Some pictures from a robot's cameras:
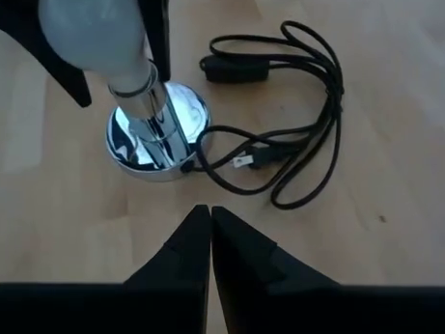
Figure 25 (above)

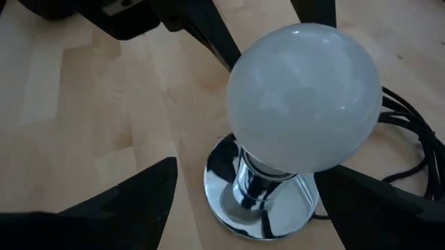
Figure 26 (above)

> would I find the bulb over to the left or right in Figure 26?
Right
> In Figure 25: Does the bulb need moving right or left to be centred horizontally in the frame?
Right
